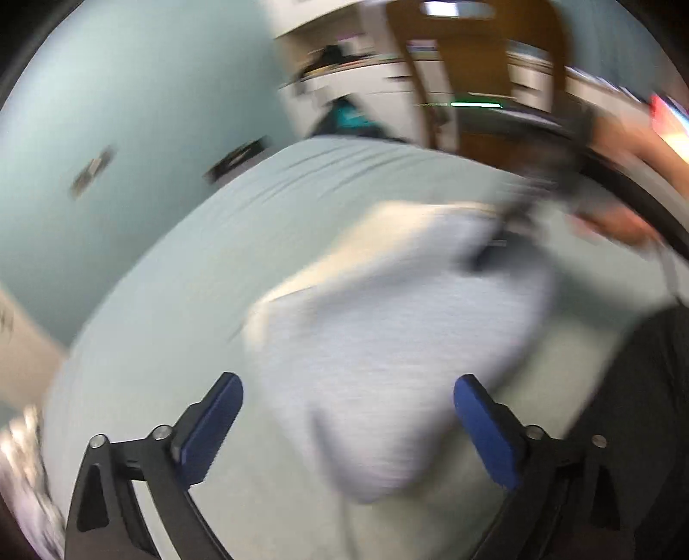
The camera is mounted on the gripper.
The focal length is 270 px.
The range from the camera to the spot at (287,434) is 0.260 metres.
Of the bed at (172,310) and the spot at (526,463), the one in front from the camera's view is the spot at (526,463).
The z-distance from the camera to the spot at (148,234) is 1.295 metres.
